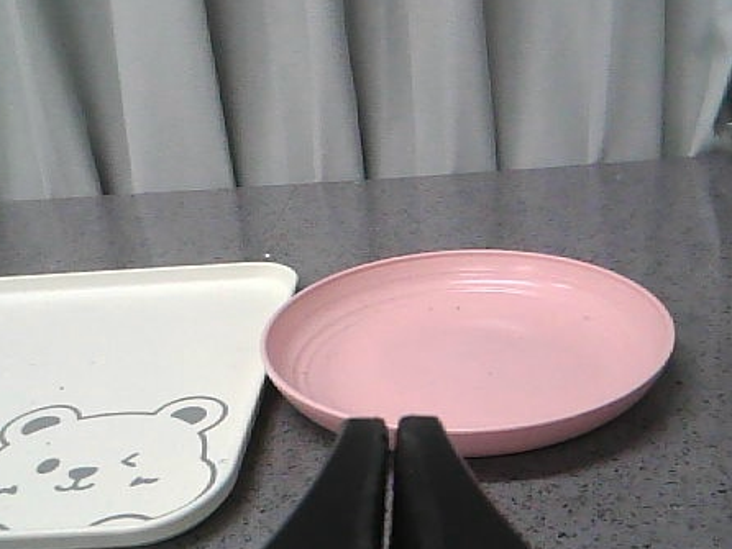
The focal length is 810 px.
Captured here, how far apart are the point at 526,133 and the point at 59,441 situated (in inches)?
21.43

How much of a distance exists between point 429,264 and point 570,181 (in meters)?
0.293

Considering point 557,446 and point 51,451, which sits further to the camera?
point 51,451

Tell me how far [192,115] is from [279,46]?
0.341 feet

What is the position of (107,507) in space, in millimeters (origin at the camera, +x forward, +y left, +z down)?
(323, 101, 91)

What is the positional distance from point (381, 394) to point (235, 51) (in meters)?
0.482

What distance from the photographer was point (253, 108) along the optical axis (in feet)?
2.579

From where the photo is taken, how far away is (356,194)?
2.442 feet

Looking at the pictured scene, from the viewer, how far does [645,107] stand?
2.477 feet

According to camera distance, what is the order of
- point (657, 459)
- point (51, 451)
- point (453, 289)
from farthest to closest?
point (453, 289)
point (51, 451)
point (657, 459)

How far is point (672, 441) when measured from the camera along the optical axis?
13.30 inches

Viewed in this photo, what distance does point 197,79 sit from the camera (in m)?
0.757

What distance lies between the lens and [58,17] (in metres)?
0.756

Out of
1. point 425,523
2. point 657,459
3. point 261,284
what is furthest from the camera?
point 261,284

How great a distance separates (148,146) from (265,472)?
1.709 ft

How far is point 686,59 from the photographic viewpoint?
0.745m

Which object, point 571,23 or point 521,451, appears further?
point 571,23

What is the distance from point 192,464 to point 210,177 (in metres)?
0.491

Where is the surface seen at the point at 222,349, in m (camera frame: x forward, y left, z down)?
(0.443, 0.077, 0.041)

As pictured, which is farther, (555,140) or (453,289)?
(555,140)

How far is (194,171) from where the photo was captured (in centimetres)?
79.7

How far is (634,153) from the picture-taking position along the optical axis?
772mm

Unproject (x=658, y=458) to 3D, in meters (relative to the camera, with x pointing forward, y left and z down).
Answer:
(0.328, -0.118, 0.074)
